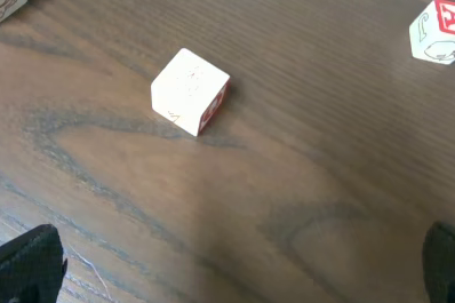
If y counts upward from the bottom of the image, does min(y of the pale cube near (444,29), y of the white cube near (190,84)) equal the y of the pale cube near (444,29)?
Answer:
no
Cutting the photo along a vertical line between the white cube near (190,84) and the pale cube near (444,29), which half, left or right, would the pale cube near (444,29) end up in?
Answer:
right
Which direction should the white cube near (190,84) be nudged, right or left, to bring it sideways toward the pale cube near (444,29) in the picture?
Answer:
right
